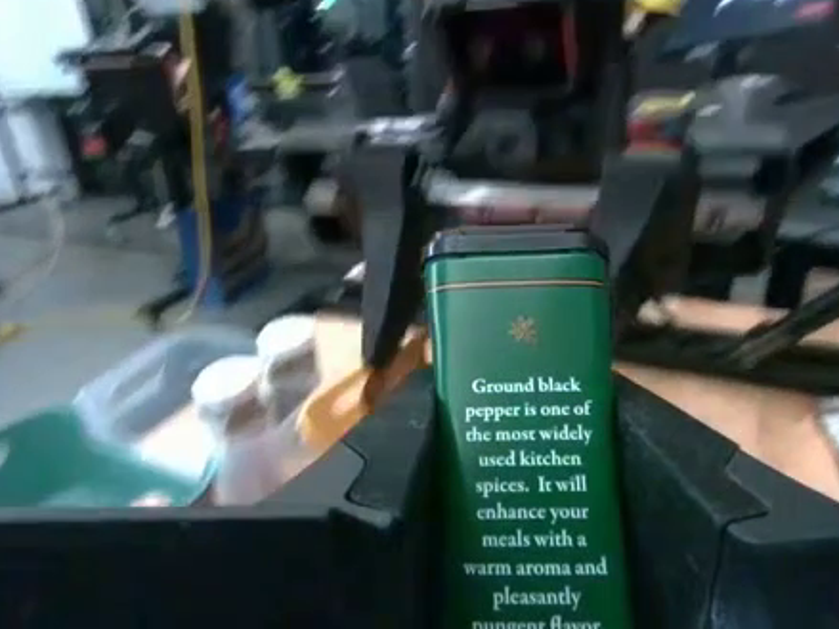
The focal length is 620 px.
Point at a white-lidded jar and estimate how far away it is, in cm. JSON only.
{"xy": [289, 333], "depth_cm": 52.4}
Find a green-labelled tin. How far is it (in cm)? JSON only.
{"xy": [518, 293], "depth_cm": 8.9}
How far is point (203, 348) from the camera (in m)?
0.61
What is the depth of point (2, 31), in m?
3.80
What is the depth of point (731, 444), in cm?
7.5
